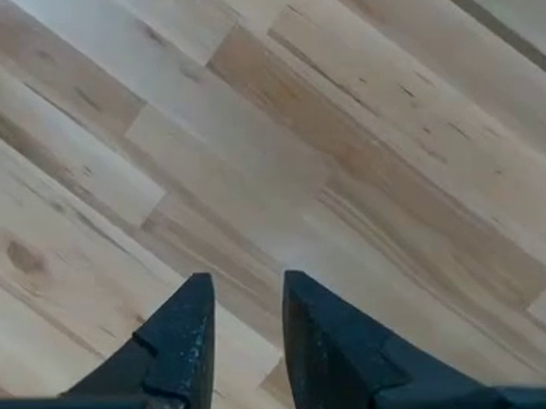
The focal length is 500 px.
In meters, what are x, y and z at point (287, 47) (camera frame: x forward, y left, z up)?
(0.360, -0.009, 0.111)

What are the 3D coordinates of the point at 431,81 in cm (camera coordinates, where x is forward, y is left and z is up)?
(36.7, -10.8, 8.5)

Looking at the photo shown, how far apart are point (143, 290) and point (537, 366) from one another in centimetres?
29.3

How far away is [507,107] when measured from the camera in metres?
0.372

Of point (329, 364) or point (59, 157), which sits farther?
point (59, 157)

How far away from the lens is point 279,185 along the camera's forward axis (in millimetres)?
370

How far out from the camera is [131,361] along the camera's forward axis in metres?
0.064

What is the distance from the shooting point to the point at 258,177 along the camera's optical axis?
0.368 meters

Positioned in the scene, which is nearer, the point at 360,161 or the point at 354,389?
the point at 354,389

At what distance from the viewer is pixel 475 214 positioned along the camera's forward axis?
378 millimetres

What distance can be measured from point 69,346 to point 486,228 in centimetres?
32.2

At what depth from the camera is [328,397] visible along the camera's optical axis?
79 millimetres

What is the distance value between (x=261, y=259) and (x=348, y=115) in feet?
0.395

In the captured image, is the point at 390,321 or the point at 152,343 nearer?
the point at 152,343

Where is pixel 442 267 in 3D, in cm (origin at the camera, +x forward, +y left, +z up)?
(38.1, -12.0, -4.5)

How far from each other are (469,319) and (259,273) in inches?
6.08

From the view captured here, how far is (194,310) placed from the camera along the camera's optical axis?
0.270ft

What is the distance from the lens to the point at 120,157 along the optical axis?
362 mm

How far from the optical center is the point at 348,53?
36.3cm

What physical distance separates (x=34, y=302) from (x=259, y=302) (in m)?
0.174

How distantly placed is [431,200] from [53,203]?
0.909 ft
